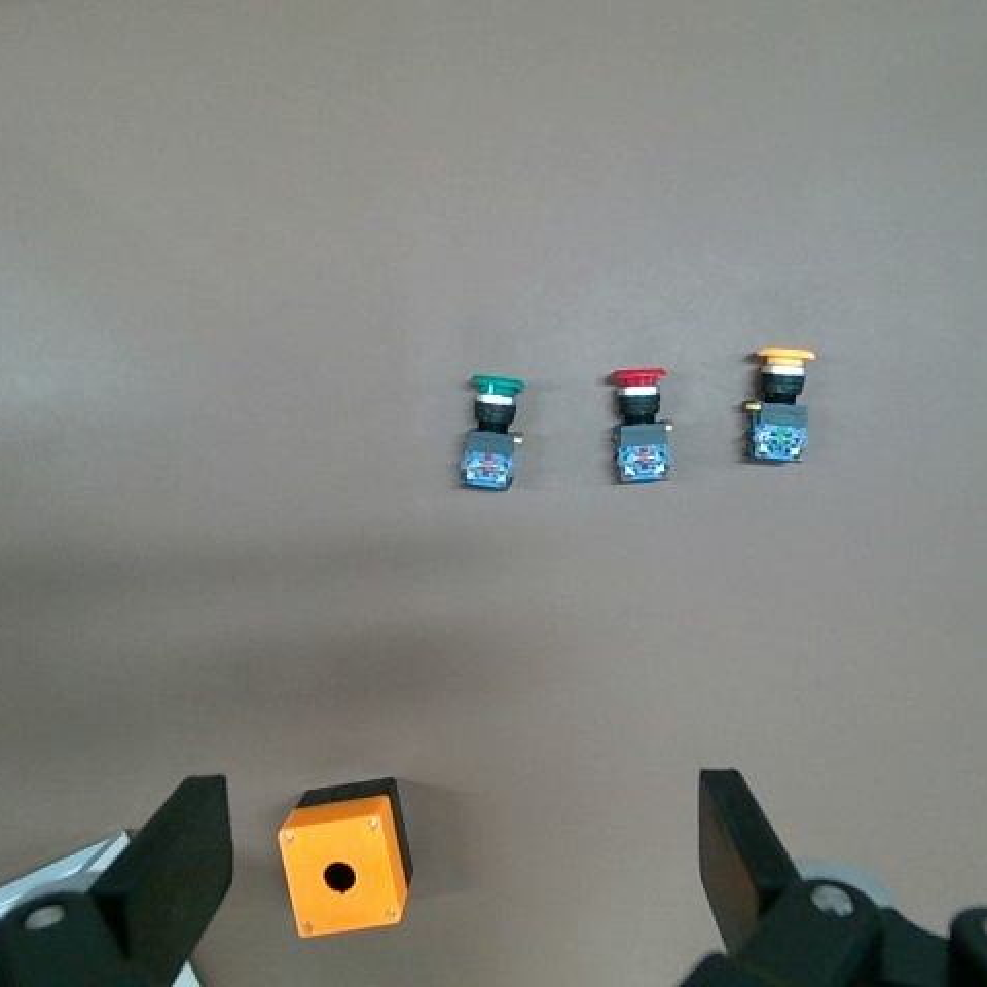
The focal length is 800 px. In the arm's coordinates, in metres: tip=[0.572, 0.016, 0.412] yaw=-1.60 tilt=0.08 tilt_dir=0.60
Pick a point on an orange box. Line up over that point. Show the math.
Orange box: at (344, 852)
Spot straight below the gripper: (522, 548)
Offset right in the picture ~ -0.122 m
Offset up in the picture ~ -0.198 m
Picture right, in the arm's axes = (cos(yaw), sin(yaw)) = (cos(-1.60), sin(-1.60)) = (-0.029, -1.000)
Picture up, in the arm's axes = (-sin(yaw), cos(yaw)) = (1.000, -0.029)
Move = offset right * picture right + offset up * picture up = -0.122 * (-0.029, -1.000) + (-0.198) * (1.000, -0.029) = (-0.194, 0.128) m
New position = tip + move = (0.572, 0.016) + (-0.194, 0.128) = (0.378, 0.144) m
Length of the move = sqrt((-0.194)**2 + 0.128**2) = 0.232 m
Lined up to begin with (within 0.02 m)? 0.232 >= 0.02, so no
